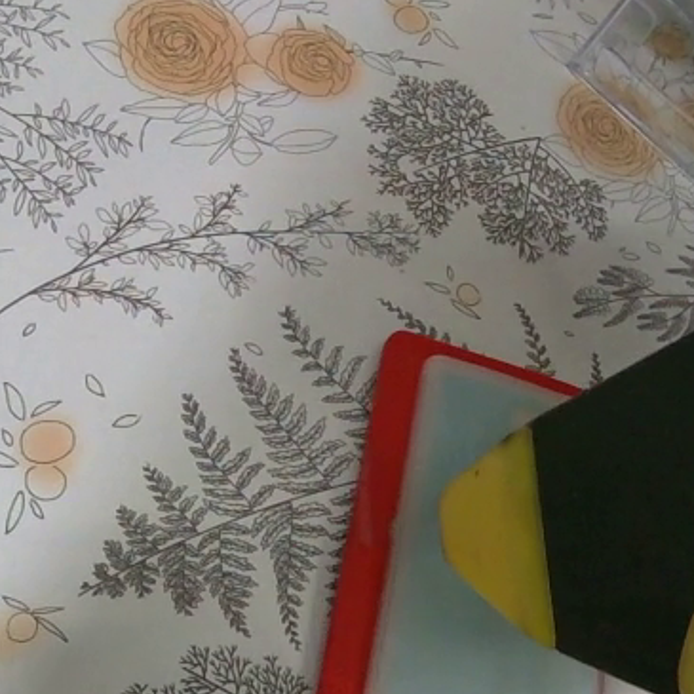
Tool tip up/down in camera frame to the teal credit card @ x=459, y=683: down
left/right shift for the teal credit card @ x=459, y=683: right 4 centimetres
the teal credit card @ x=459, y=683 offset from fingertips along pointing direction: 6 centimetres
